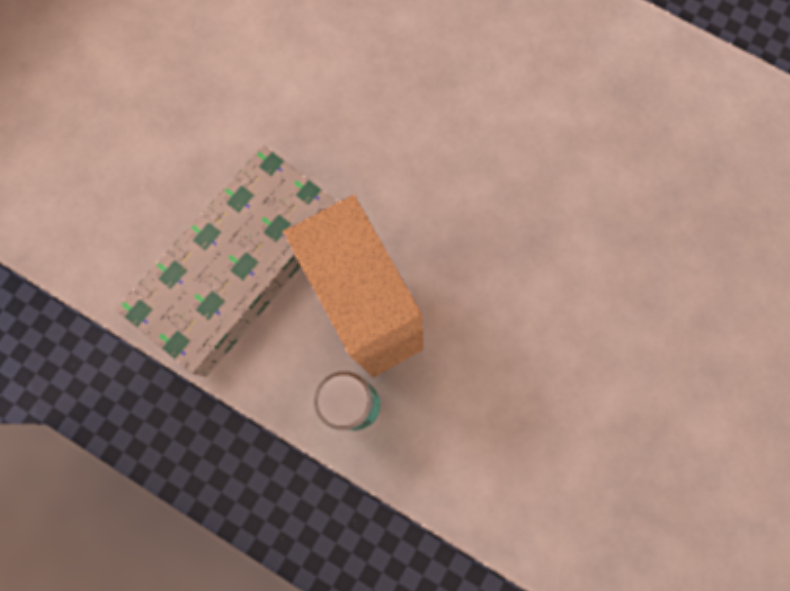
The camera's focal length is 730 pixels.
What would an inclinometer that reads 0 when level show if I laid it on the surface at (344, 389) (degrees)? 0
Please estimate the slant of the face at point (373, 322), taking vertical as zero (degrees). 90
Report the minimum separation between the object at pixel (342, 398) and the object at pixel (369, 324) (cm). 0.7
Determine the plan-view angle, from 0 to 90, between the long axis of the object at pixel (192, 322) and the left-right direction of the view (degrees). 51
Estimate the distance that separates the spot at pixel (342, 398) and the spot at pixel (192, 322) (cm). 20.6
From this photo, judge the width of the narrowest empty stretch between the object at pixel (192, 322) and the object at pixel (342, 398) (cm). 12.2
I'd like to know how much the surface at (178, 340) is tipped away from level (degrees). 0
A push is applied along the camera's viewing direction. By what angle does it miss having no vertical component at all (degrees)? 79
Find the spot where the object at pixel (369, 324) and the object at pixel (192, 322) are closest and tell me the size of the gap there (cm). 4.0
